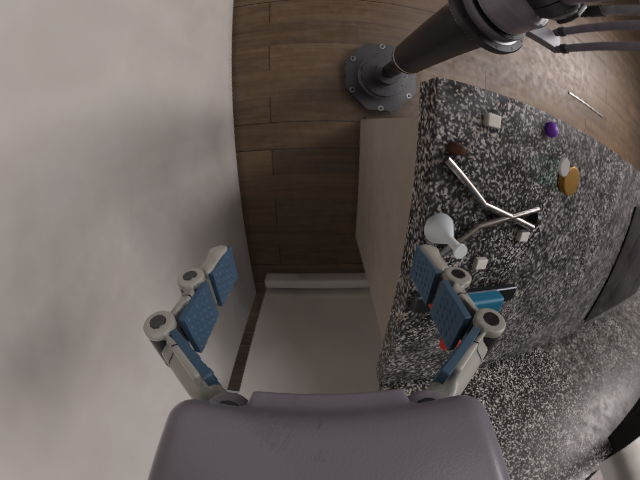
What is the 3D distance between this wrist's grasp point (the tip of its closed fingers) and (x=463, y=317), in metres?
0.082

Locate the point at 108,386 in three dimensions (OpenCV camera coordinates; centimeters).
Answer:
(-44.9, 31.1, 30.6)

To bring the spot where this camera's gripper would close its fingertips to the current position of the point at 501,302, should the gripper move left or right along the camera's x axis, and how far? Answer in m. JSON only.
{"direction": "right", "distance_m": 0.332}

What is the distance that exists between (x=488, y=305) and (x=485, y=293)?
0.97 inches

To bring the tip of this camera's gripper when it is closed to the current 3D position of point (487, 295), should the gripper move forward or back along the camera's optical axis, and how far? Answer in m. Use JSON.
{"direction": "forward", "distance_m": 0.221}

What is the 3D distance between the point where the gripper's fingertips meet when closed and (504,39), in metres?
0.458

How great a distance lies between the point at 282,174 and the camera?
4.074ft

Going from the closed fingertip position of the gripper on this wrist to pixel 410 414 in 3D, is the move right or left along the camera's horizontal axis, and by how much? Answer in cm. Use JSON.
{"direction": "right", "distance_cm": 1.7}

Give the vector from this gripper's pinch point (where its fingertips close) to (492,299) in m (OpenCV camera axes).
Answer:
(0.308, 0.095, 0.212)

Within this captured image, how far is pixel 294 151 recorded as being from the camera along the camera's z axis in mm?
1185

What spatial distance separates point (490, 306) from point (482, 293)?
2.9 cm

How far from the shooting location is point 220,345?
95.1cm

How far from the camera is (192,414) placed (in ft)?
0.123

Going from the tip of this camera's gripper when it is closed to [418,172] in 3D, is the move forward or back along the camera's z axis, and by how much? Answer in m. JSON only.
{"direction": "forward", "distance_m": 0.243}

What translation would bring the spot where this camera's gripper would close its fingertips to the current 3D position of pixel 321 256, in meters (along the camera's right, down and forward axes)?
(0.007, 0.088, 1.334)

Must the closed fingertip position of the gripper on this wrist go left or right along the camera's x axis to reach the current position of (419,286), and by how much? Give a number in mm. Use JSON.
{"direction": "right", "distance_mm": 54}

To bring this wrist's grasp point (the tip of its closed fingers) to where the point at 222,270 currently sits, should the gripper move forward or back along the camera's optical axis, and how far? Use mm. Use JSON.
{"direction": "back", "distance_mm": 19}

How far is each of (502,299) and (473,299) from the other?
6.9cm

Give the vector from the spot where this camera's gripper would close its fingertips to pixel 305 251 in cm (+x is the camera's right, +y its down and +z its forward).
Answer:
(-9.0, 5.7, 131.8)

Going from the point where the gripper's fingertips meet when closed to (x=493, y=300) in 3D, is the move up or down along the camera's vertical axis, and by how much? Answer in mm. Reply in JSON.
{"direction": "down", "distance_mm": 96}
